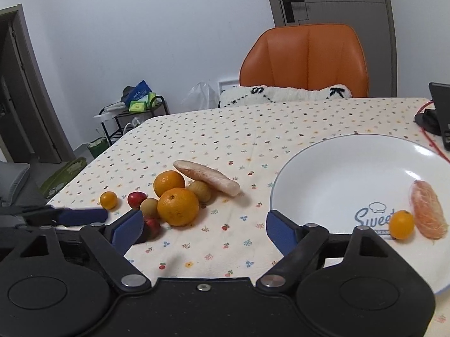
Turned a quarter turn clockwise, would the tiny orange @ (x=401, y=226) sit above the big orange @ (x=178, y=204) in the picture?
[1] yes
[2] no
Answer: [2] no
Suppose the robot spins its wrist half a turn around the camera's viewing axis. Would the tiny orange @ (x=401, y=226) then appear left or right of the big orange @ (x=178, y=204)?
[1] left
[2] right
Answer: [1] left
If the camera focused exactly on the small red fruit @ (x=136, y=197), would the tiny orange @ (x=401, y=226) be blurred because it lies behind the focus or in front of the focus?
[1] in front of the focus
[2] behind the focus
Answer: [1] in front of the focus
